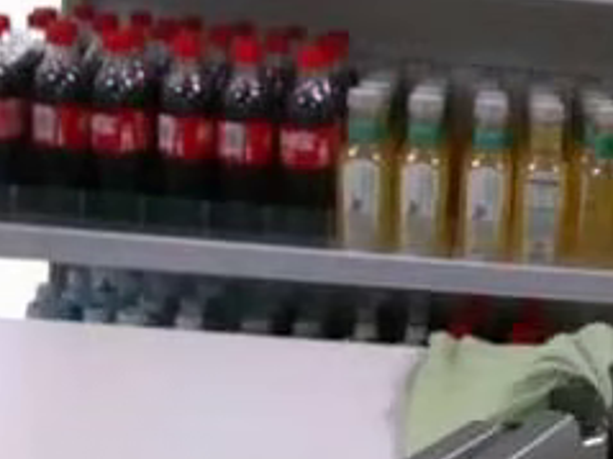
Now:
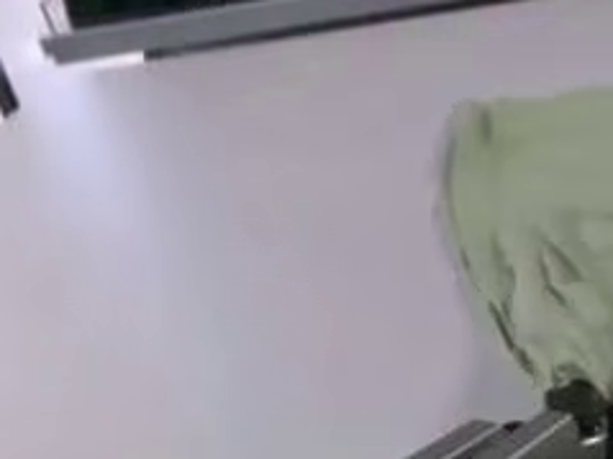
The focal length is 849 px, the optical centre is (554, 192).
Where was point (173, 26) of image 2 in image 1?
[90, 242]
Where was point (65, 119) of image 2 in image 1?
out of view
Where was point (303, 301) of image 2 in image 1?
out of view
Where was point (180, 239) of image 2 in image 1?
out of view
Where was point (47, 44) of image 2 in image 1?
out of view
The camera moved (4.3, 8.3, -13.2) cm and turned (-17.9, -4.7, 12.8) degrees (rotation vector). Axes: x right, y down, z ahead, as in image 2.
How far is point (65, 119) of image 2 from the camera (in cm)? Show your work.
Match in image 1: out of view, so can't triangulate
Depth by eye ≈ 59.0 cm
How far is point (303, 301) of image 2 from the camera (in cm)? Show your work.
Match in image 1: out of view, so can't triangulate
Depth by eye ≈ 35.1 cm
